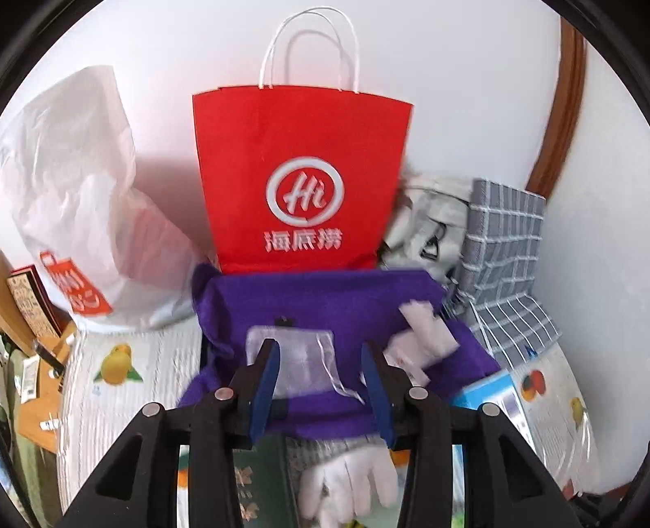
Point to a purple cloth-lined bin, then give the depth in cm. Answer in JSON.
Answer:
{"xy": [325, 296], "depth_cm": 35.7}

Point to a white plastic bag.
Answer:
(72, 194)

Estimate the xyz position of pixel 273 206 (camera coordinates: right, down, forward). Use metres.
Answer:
(-0.058, -0.065, 0.273)

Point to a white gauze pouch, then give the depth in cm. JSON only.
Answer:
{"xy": [296, 358], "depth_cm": 28.0}

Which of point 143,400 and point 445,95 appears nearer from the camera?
point 143,400

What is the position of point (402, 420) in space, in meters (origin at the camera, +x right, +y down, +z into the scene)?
(0.025, 0.049, 0.066)

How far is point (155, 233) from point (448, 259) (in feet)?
1.362

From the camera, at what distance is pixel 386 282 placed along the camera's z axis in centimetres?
37.5

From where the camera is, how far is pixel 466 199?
0.328 meters

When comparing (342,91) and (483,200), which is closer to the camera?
(342,91)

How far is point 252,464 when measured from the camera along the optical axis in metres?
0.147

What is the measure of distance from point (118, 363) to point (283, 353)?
9.27 inches

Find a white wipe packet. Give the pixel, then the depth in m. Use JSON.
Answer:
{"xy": [423, 338], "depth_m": 0.279}

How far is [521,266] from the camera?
0.381 meters

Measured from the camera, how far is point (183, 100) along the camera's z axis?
0.827 ft

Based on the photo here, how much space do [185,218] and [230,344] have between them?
0.226 m

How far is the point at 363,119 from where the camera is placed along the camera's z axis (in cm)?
22.7

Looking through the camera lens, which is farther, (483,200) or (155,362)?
(483,200)

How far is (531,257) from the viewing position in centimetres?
38.4

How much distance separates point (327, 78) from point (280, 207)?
0.208 meters

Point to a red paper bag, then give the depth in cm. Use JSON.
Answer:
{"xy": [302, 182], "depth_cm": 26.1}

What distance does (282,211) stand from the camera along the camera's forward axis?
0.922 feet
